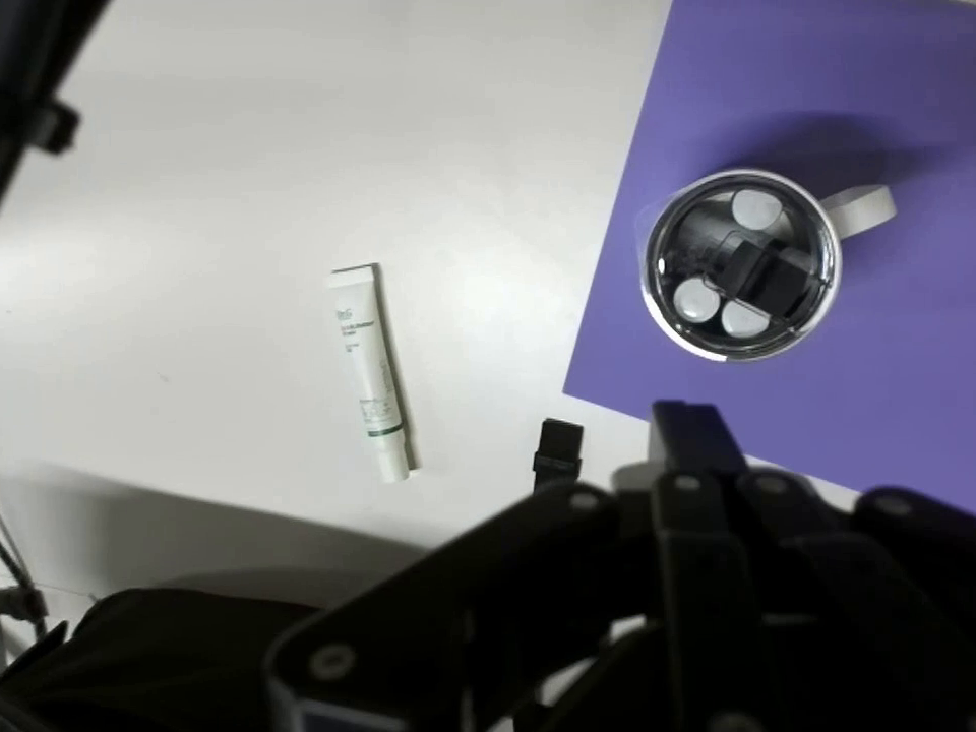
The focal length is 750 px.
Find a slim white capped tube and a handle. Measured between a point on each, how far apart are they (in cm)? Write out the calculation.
Slim white capped tube: pixel (369, 371), depth ~ 48.4 cm
Handle: pixel (860, 211), depth ~ 33.3 cm
Gap in the image plane ~ 26.6 cm
Depth gap = 48.4 - 33.3 = 15.1 cm
Distance = sqrt(gap in the image plane**2 + depth gap**2) = sqrt(26.6**2 + 15.1**2) = 30.6 cm
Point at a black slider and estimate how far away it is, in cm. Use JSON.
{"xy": [776, 280], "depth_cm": 33.2}
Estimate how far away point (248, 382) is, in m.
0.529
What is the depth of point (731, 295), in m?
0.337
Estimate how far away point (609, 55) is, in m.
0.414
